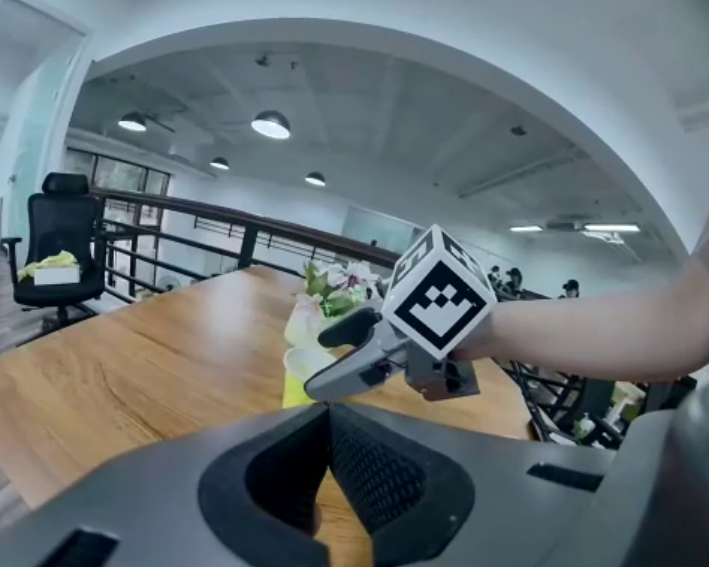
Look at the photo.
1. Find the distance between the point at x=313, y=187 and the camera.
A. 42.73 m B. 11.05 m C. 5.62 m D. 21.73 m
C.
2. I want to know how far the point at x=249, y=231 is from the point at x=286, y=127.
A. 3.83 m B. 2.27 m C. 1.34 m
B.
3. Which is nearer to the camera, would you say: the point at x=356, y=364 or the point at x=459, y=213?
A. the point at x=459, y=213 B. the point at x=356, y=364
B.
